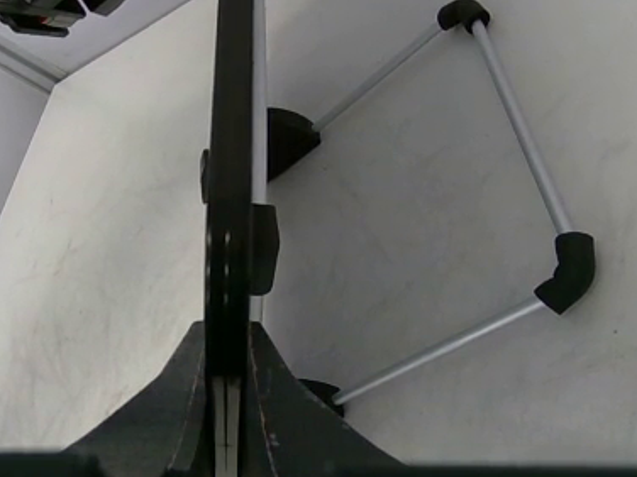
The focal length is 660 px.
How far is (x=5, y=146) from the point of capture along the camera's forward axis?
0.807 meters

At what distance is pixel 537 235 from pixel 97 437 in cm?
18.9

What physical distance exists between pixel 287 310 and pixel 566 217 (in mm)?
134

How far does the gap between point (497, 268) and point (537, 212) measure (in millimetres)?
24

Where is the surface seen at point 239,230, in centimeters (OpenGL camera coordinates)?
(-1.2, 0.1, -10.0)

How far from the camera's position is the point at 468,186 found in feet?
0.880

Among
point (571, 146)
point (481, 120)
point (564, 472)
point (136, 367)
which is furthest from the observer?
point (136, 367)

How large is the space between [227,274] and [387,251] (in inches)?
7.47

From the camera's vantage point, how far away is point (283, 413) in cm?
9.1

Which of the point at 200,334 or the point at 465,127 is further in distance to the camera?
the point at 465,127

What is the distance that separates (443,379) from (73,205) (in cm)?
45.5

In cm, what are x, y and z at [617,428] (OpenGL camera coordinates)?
(8.2, -5.3, -19.3)

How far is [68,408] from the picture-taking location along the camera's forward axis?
43.9 centimetres

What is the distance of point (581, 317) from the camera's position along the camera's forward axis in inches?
8.43

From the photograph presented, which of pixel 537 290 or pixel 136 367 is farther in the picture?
pixel 136 367

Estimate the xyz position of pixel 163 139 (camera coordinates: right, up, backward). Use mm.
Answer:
(-121, 77, -506)

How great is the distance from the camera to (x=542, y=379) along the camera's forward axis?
214 mm

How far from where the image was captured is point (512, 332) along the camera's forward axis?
0.228 m

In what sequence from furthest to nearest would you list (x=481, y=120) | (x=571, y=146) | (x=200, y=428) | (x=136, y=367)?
(x=136, y=367) > (x=481, y=120) > (x=571, y=146) > (x=200, y=428)

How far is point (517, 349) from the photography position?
8.81 inches

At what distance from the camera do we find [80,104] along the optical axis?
0.716 metres

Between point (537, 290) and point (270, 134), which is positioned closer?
point (537, 290)

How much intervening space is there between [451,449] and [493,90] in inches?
5.65
